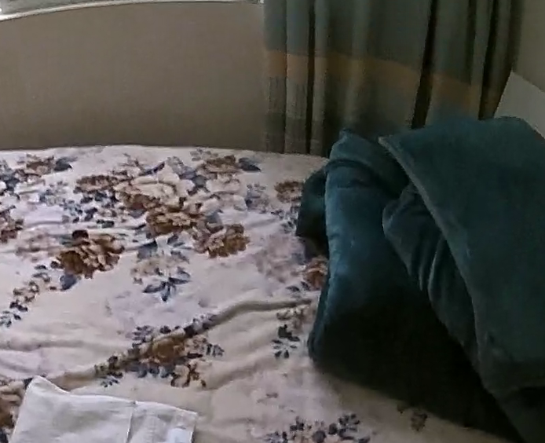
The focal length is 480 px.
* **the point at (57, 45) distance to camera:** 1.29 m
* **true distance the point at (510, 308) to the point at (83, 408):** 0.59 m
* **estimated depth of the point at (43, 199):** 1.04 m
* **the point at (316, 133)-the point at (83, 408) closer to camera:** The point at (83, 408)
